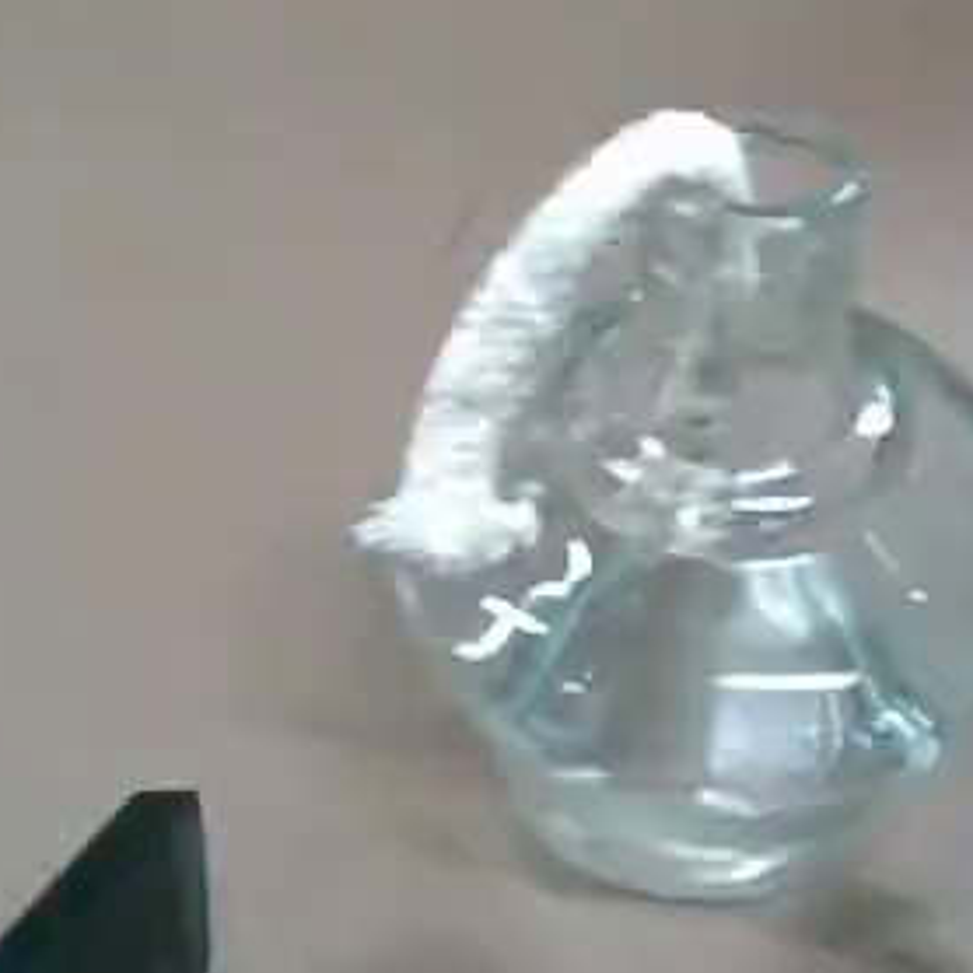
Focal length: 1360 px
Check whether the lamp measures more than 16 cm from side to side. nope
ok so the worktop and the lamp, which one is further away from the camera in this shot the worktop
